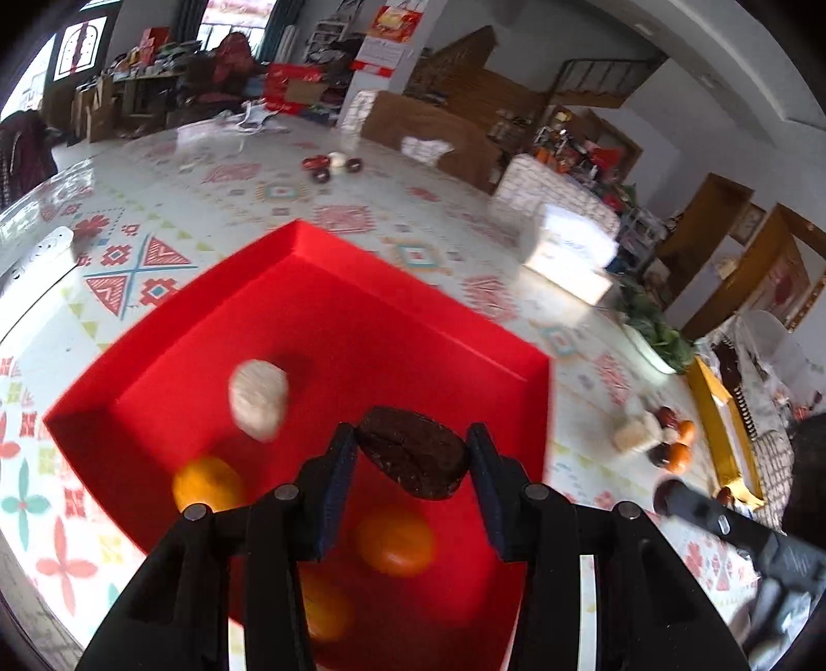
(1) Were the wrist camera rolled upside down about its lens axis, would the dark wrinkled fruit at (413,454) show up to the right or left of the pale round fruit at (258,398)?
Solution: left
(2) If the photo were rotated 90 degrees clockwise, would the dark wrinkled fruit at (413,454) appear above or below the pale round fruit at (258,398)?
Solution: below
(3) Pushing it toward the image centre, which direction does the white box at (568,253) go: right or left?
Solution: left
